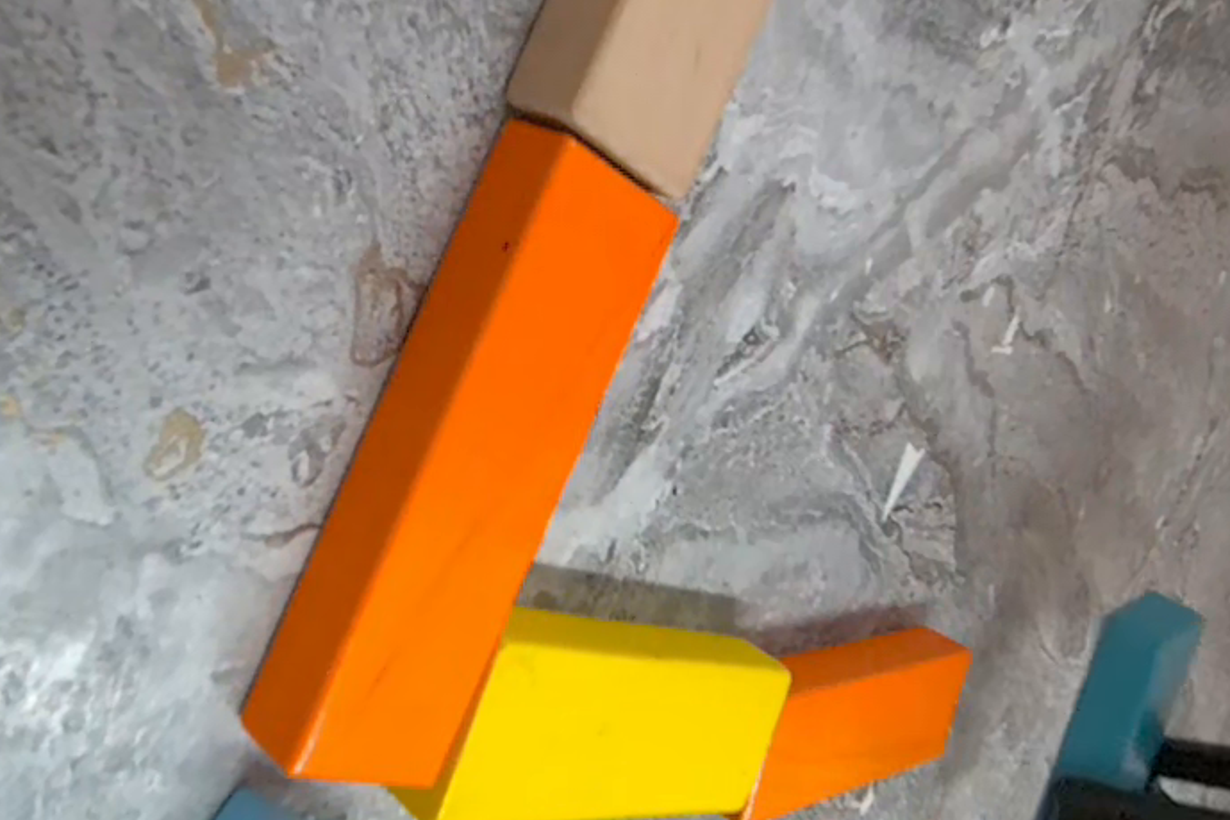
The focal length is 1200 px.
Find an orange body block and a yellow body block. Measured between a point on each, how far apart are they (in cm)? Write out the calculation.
Orange body block: pixel (395, 619), depth ~ 16.4 cm
Yellow body block: pixel (622, 715), depth ~ 20.4 cm
Gap in the image plane ~ 4.4 cm
Depth gap = 20.4 - 16.4 = 4.0 cm
Straight-line distance = sqrt(gap in the image plane**2 + depth gap**2) = sqrt(4.4**2 + 4.0**2) = 5.9 cm
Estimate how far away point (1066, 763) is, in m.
0.305
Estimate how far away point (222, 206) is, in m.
0.147
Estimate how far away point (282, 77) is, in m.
0.148
